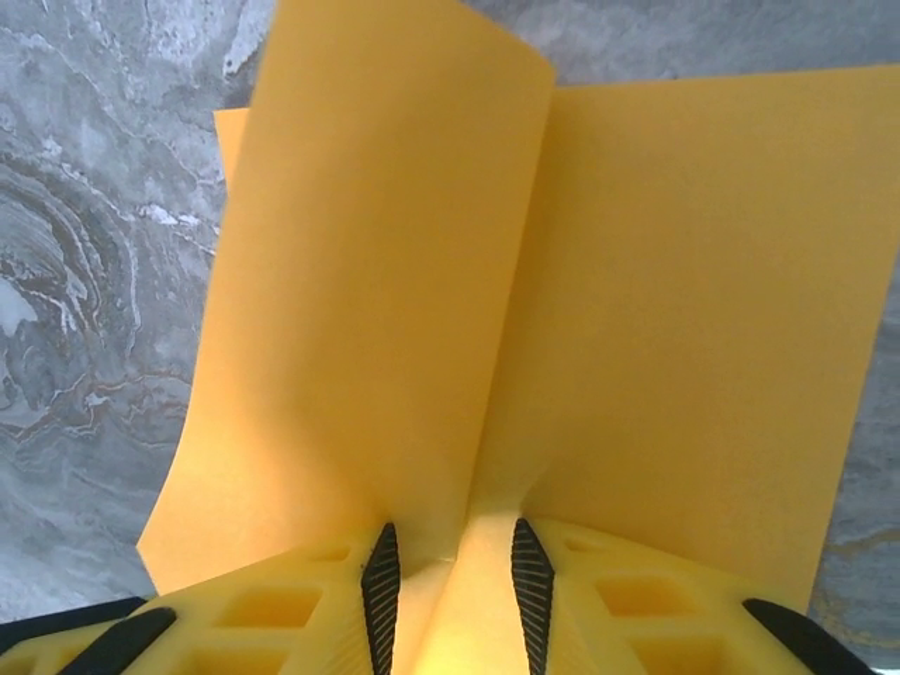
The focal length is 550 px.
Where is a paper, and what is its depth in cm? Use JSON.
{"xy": [689, 315], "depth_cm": 6.7}
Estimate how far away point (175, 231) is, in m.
0.108
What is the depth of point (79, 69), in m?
0.105
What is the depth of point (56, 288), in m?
0.135
